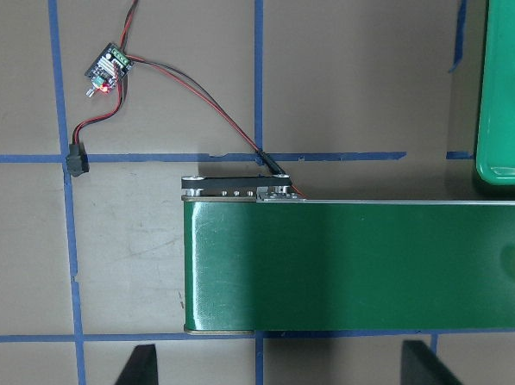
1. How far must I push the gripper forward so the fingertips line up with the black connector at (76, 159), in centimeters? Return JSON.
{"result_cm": 32.6}
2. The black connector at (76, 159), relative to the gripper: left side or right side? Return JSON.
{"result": "left"}
